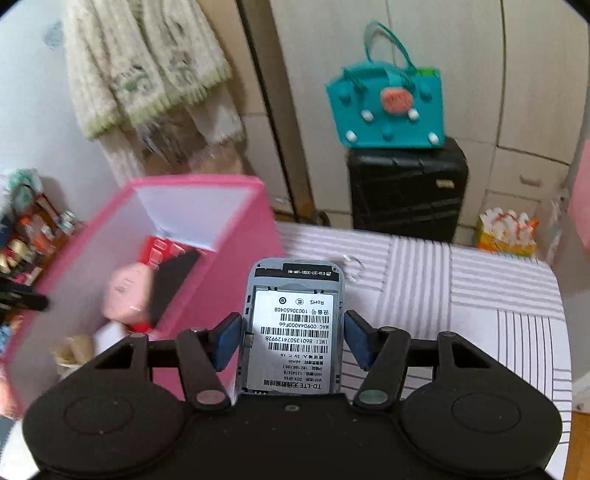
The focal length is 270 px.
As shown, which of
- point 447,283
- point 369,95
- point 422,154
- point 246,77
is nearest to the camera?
point 447,283

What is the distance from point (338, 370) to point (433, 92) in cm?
69.2

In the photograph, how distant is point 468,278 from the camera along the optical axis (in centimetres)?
25.1

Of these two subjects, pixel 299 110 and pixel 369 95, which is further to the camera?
pixel 299 110

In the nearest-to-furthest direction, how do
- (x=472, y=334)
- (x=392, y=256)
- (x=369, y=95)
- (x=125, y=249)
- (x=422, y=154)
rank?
(x=472, y=334), (x=392, y=256), (x=125, y=249), (x=369, y=95), (x=422, y=154)

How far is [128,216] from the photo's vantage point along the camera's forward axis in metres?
0.317

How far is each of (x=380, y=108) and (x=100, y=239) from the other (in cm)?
67.6

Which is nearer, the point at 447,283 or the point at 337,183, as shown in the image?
the point at 447,283

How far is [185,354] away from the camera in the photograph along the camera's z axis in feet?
0.250

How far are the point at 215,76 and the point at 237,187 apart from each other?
0.830 metres

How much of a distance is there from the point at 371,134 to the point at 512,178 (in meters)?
0.581

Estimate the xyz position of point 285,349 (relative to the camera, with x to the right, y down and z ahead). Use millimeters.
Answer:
(-3, 47, 133)

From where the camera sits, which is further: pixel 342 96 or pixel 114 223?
pixel 342 96

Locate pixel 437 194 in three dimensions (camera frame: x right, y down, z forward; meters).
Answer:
(0.412, -0.172, 0.685)

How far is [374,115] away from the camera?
63.2 centimetres

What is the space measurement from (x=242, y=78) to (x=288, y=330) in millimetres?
1127

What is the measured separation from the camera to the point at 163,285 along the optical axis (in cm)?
27.6

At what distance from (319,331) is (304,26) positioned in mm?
891

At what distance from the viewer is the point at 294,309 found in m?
0.142

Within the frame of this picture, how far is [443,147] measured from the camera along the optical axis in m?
0.661

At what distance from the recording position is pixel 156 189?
0.989 feet

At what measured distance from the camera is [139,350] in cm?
7.4

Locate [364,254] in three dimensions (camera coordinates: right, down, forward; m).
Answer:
(0.082, -0.001, 0.301)
